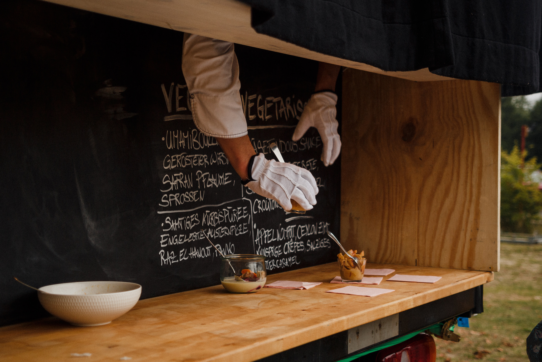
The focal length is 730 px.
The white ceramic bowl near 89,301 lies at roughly 4.9 feet from the camera.
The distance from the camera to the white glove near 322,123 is 6.6 feet.
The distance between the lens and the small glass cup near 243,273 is 5.9 feet.
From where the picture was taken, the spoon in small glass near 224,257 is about 6.1 feet away.
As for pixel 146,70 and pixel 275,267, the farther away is pixel 275,267.
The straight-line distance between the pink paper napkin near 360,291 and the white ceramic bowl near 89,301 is 2.3 feet.
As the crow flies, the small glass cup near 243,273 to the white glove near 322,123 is 1.6 feet.
